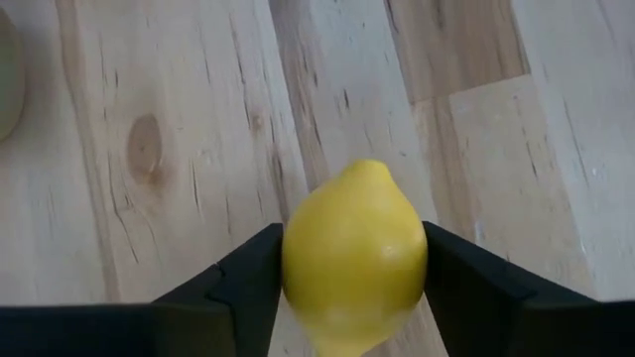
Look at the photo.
Work out which of the point at (446,324) and the point at (148,31) is closer to the camera. the point at (446,324)
Say which is more distant from the camera: the yellow lemon near (354,252) or the point at (477,34). the point at (477,34)
camera to the point at (432,84) distance pls
Round it. Don't use digits. twelve centimetres
Estimate depth: the point at (446,170). Round it. Don't use digits. twelve centimetres
What distance is the point at (541,49) from the camera at? Round it. Don't use digits. eleven centimetres
Tell me the distance from the camera to the point at (340,42). Round it. Don't use digits. thirteen centimetres
